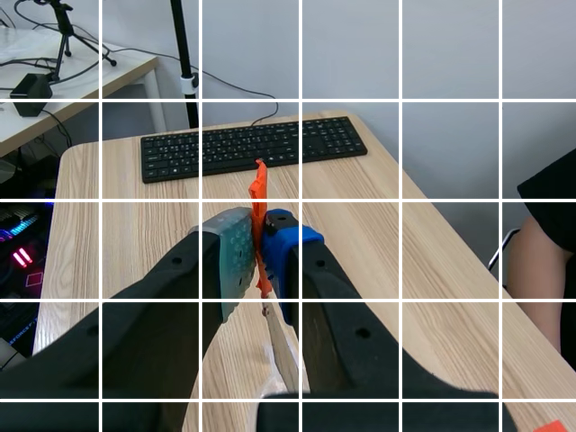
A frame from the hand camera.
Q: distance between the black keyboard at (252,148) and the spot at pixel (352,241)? 27 cm
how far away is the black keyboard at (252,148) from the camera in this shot 67 cm
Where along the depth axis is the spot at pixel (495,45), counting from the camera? 63 cm
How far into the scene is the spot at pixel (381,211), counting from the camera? 60 cm
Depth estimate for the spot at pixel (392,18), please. 66 cm
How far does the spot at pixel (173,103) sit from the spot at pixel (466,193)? 84 cm
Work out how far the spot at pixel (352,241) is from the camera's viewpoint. 55 cm
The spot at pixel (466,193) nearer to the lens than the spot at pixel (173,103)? Yes
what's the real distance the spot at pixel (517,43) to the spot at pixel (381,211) 39 cm
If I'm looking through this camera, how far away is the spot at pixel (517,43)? 61 cm
